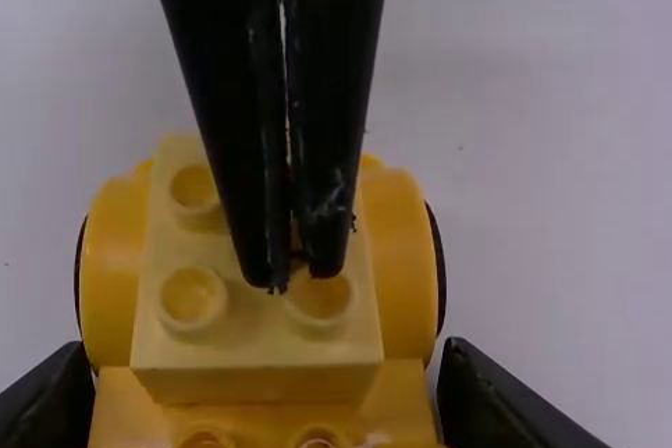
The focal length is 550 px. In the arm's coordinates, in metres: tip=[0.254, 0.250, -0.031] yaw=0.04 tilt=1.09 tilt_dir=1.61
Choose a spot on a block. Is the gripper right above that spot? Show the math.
Block: pixel (217, 340)
Where the gripper would land: (268, 372)
Offset right in the picture ≈ -0.007 m
Offset up in the picture ≈ -0.004 m
Picture right, in the arm's axes = (cos(yaw), sin(yaw)) = (cos(0.04), sin(0.04)) = (0.999, 0.040)
Picture up, in the arm's axes = (-sin(yaw), cos(yaw)) = (-0.040, 0.999)
Move = offset right * picture right + offset up * picture up = -0.007 * (0.999, 0.040) + (-0.004) * (-0.040, 0.999) = (-0.007, -0.004) m
Goal = tip + move = (0.254, 0.250) + (-0.007, -0.004) = (0.247, 0.246) m
Distance to move = sqrt((-0.007)^2 + (-0.004)^2) = 0.008 m
Lined up (within 0.02 m)? 0.008 < 0.02, so yes
